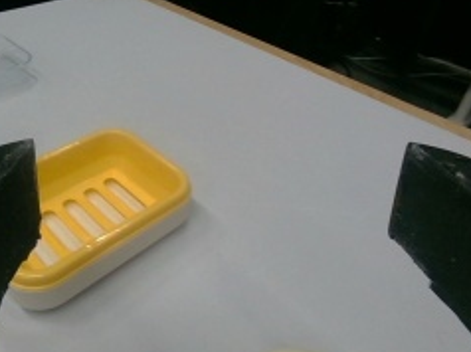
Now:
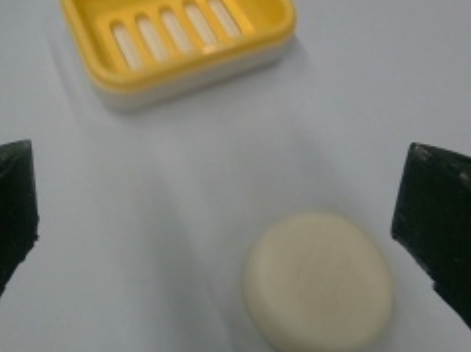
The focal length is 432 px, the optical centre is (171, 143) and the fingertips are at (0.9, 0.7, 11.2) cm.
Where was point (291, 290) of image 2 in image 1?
out of view
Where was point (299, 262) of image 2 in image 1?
out of view
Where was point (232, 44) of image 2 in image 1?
[140, 216]
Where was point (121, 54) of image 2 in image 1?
[34, 254]
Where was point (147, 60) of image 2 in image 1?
[62, 253]
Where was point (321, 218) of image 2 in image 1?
out of view
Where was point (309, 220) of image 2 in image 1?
out of view
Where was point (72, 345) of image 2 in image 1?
out of view
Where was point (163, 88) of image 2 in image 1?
[86, 274]
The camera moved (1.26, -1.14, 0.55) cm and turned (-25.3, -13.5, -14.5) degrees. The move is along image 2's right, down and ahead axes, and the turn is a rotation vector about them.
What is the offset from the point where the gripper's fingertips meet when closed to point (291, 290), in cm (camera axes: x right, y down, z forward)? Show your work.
Same point in image 1: out of view, so can't triangulate
Estimated depth ≈ 18.5 cm
Right of the camera = (x - centre x) * depth / focal length = (291 - 171) * 18.5 / 432 = 5.1 cm
Down from the camera = (y - centre y) * depth / focal length = (290 - 143) * 18.5 / 432 = 6.3 cm
From the fingertips = (right, down, depth) - fingertips = (5.1, 6.3, 18.5) - (0.9, 0.7, 11.2) = (4.2, 5.6, 7.3) cm
Would the fingertips close on that exact spot? no
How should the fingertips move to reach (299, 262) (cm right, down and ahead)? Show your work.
Same point in image 1: out of view, so can't triangulate
Estimated depth ≈ 19.1 cm
Right of the camera = (x - centre x) * depth / focal length = (299 - 171) * 19.1 / 432 = 5.7 cm
Down from the camera = (y - centre y) * depth / focal length = (262 - 143) * 19.1 / 432 = 5.3 cm
From the fingertips = (right, down, depth) - fingertips = (5.7, 5.3, 19.1) - (0.9, 0.7, 11.2) = (4.8, 4.6, 7.9) cm
Would the fingertips close on that exact spot? no
